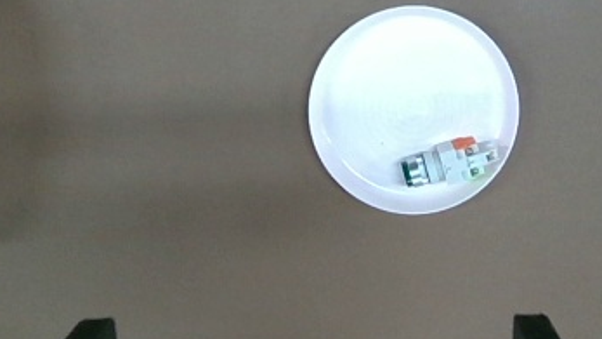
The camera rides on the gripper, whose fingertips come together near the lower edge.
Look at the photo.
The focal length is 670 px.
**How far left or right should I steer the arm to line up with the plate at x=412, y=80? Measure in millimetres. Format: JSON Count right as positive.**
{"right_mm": 62}

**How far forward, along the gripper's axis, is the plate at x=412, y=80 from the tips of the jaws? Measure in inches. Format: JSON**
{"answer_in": 17.4}

